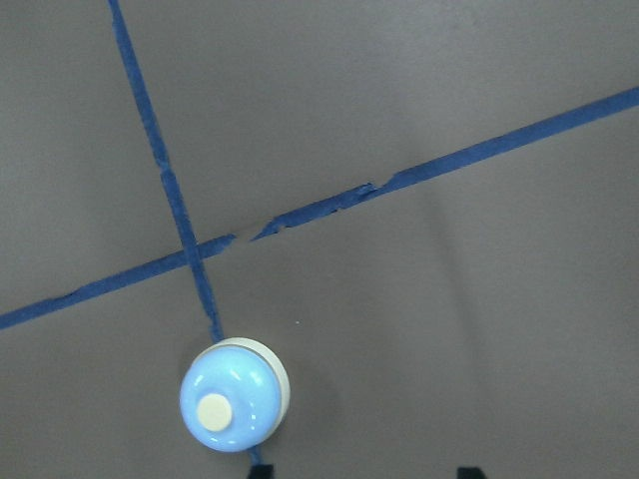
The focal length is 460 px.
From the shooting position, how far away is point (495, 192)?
0.890 feet

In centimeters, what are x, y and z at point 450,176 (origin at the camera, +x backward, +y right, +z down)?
(-27.5, 7.7, -3.7)

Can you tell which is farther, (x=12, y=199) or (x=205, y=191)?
(x=12, y=199)

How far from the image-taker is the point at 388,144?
281mm

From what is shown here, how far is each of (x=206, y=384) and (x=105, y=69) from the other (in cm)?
21.9

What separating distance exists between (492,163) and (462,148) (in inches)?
0.77

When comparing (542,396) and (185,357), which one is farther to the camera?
(185,357)

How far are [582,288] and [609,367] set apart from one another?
0.047 metres

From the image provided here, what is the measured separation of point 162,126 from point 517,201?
228 mm

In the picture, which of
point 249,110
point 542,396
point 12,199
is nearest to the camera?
point 542,396

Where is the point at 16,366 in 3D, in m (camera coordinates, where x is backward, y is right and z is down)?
(-0.322, -0.213, 0.090)

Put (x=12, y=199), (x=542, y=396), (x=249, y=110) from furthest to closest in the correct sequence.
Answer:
(x=12, y=199) > (x=249, y=110) > (x=542, y=396)

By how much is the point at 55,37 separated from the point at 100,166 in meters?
0.097

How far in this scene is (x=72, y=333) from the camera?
31.5 cm

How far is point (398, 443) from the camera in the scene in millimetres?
277

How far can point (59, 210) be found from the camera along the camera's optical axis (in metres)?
0.316

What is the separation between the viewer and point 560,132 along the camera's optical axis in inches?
10.49

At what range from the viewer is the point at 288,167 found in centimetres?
29.0

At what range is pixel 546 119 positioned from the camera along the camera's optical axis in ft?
0.879

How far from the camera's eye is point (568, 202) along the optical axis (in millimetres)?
265

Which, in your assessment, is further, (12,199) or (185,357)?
(12,199)

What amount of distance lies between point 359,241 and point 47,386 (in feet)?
0.778

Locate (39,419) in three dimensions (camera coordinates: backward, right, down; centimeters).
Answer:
(-31.8, -19.5, 12.6)
